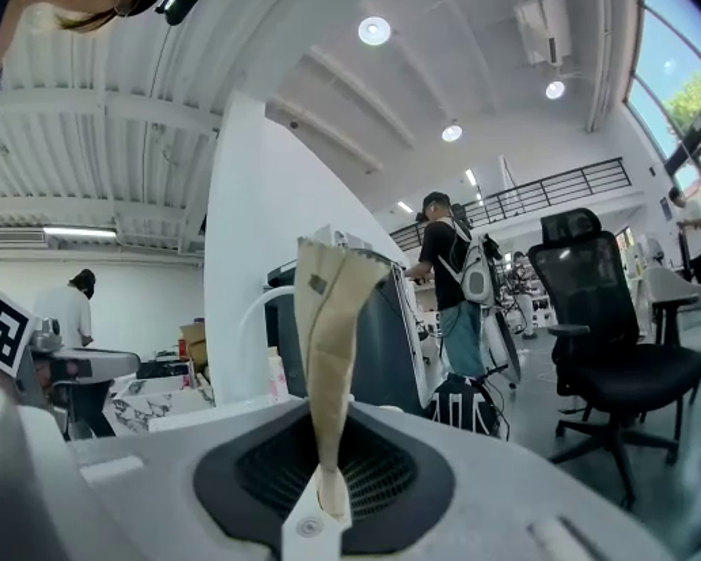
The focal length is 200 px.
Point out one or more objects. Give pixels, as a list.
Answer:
- beige toothbrush [330, 337]

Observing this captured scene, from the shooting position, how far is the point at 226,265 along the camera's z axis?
81.6 cm

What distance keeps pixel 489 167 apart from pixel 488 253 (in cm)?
591.7

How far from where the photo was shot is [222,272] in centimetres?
79.5

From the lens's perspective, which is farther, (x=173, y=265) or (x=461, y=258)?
(x=173, y=265)

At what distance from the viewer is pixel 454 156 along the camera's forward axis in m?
5.15

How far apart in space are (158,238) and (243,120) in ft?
10.47

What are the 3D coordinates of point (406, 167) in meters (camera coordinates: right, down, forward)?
(1.755, -3.489, 5.966)

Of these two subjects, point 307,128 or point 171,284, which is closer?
point 171,284

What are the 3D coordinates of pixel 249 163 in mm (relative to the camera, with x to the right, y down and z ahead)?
(-549, -666, 1004)

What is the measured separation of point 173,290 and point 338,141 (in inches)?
214.43

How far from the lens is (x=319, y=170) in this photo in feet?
9.37

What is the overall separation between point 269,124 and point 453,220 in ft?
8.96

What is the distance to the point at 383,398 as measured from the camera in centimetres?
64.5

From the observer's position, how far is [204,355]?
157.9 centimetres

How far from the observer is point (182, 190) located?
203.0 cm

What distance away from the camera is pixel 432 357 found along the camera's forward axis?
109.94 inches

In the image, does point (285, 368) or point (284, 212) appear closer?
point (285, 368)
